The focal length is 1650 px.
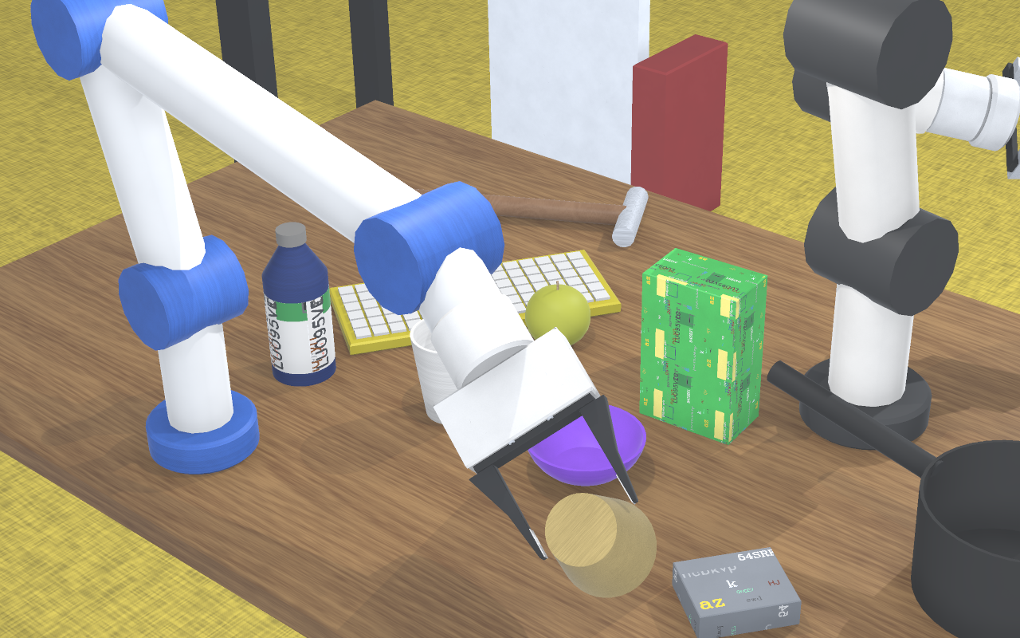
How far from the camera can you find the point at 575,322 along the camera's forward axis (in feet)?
5.611

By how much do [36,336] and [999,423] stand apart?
1.013 meters

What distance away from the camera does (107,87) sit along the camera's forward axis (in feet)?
4.685

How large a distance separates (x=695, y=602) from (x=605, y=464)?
0.773ft

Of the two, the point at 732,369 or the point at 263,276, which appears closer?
the point at 732,369

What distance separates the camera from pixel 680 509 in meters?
1.498

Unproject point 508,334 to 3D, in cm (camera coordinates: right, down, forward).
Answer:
(-0.1, 1.2, 123.2)

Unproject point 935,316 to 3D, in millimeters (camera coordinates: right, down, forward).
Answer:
(461, -3, 1784)

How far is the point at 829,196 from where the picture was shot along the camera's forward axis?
60.14 inches

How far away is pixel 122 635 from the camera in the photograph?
247.6cm

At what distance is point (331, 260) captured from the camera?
1924 millimetres

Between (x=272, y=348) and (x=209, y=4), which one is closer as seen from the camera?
(x=272, y=348)

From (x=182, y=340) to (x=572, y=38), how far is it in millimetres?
2159

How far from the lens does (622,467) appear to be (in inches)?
47.16

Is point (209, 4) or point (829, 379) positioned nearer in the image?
point (829, 379)

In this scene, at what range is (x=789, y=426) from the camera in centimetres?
160.9

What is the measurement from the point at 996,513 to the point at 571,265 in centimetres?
60.1
